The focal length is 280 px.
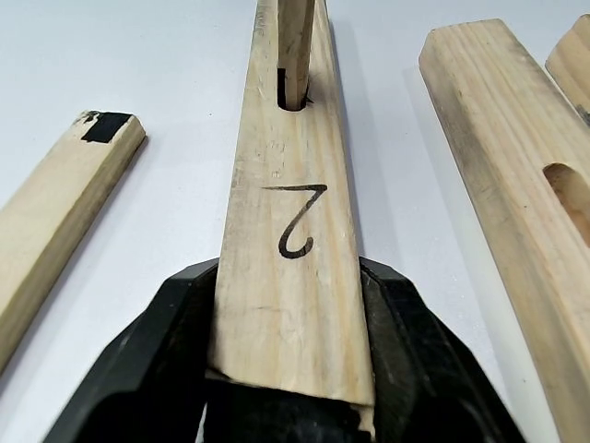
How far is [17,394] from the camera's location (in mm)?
83

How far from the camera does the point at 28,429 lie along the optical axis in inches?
3.05

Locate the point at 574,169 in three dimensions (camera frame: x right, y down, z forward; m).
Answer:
(0.096, -0.025, 0.096)

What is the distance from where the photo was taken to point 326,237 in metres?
0.085

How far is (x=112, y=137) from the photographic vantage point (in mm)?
125

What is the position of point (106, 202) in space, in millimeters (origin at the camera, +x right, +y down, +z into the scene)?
(-80, -17, 120)

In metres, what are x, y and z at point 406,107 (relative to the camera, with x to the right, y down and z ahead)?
(0.056, -0.068, 0.142)

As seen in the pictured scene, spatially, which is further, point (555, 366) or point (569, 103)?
point (569, 103)

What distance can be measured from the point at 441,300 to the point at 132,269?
0.111 m

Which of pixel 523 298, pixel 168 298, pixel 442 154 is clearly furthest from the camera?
pixel 442 154

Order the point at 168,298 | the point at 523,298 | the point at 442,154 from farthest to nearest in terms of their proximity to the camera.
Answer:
1. the point at 442,154
2. the point at 523,298
3. the point at 168,298

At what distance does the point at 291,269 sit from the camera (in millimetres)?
79

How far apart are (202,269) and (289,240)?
27 mm

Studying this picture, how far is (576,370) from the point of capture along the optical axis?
71mm

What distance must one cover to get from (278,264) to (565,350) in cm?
8.0

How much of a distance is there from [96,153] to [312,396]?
0.421 ft

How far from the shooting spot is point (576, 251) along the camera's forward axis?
0.265ft

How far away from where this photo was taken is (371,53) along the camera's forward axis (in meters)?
0.164

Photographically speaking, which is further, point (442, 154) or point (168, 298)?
point (442, 154)

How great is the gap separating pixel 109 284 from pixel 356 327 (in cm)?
8.8

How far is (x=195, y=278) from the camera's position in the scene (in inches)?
2.85

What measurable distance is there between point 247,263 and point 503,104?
0.394ft

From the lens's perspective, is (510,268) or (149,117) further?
(149,117)
